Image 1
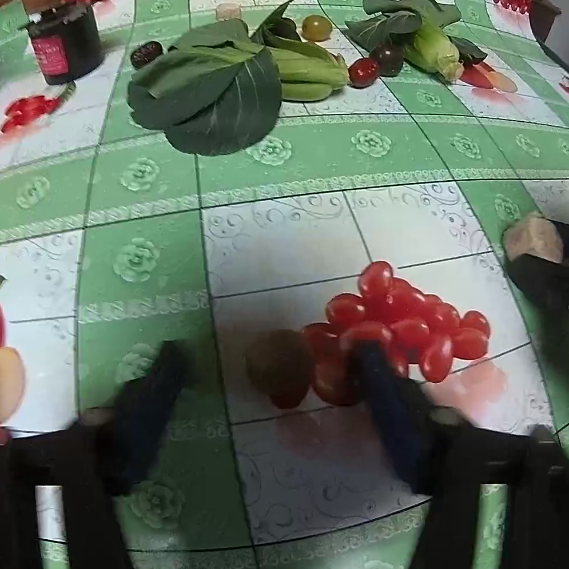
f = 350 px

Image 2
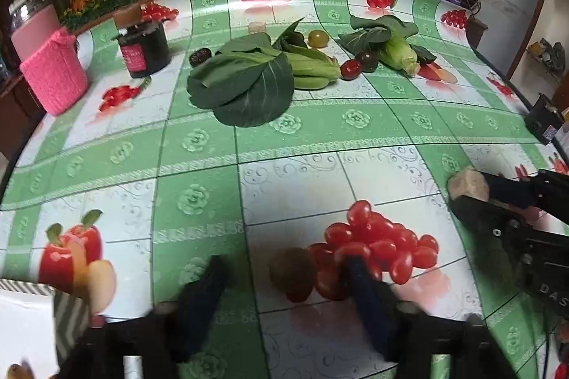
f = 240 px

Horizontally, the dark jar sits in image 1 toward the left.
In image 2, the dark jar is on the left.
